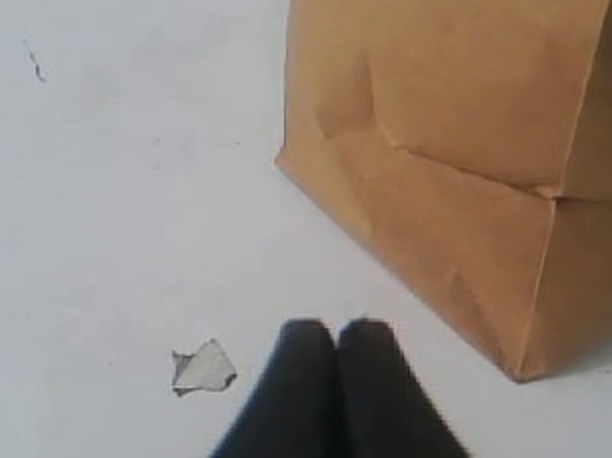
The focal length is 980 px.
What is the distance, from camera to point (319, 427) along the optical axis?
9.2 centimetres

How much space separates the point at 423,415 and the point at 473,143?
22.2 cm

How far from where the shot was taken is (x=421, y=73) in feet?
0.993

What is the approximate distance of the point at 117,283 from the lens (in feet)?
1.147

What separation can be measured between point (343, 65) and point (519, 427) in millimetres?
128

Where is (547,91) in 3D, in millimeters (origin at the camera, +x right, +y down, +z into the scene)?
(68, -39, 275)

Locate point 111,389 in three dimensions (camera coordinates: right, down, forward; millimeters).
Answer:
(-60, 49, 314)

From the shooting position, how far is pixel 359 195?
1.175 ft

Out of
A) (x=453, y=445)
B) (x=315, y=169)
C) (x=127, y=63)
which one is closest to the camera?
(x=453, y=445)

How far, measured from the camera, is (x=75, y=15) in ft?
1.636

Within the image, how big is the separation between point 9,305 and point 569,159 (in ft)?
0.626

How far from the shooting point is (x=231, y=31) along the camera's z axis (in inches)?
19.29

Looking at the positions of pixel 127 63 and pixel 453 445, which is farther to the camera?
pixel 127 63

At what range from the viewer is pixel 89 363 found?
32.2 centimetres

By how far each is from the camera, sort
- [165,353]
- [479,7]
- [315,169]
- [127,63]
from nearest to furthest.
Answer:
[479,7]
[165,353]
[315,169]
[127,63]

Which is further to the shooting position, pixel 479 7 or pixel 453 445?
pixel 479 7

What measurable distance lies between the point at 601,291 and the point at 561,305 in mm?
14

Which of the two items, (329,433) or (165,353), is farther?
(165,353)

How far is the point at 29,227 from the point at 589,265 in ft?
0.661

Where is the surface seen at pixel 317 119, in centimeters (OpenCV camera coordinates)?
(0.4, -4.0, 35.7)

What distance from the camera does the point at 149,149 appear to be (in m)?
0.411

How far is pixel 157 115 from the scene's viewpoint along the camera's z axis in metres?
0.430

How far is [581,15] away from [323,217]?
0.154 metres
